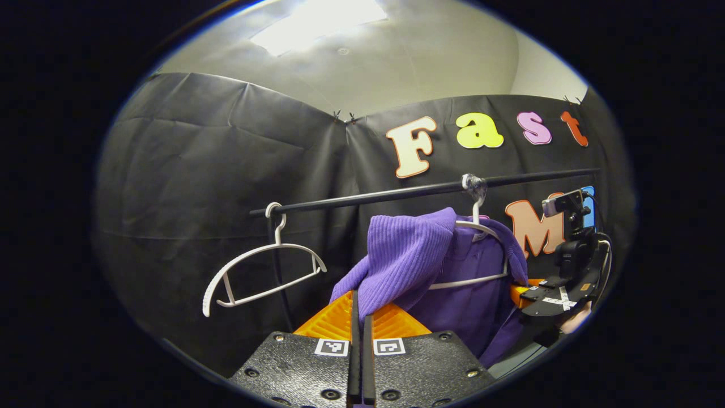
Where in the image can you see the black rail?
[396,196]

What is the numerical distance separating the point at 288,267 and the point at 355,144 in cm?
84.9

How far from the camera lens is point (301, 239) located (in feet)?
1.967

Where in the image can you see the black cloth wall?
(199, 182)

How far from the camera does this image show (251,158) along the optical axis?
1.634 feet

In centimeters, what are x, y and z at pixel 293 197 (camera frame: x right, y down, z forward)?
(-25.2, -4.0, 61.7)

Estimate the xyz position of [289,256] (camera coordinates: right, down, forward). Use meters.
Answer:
(-0.244, 0.183, 0.542)

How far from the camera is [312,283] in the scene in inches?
23.50

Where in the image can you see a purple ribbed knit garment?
(430,266)

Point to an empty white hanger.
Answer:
[263,275]

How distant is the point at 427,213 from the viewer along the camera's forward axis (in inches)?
30.56

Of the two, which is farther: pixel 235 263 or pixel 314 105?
pixel 314 105

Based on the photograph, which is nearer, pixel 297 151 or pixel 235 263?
pixel 235 263

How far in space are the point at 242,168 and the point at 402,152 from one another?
2.380 feet

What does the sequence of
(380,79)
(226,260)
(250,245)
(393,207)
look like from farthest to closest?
1. (380,79)
2. (393,207)
3. (250,245)
4. (226,260)

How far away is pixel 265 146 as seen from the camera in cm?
55.4

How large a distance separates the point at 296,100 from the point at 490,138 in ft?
3.192

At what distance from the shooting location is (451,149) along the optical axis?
0.737 metres

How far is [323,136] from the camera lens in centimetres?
85.8

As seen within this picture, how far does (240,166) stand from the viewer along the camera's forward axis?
18.11 inches

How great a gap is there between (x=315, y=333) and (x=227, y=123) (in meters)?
0.683
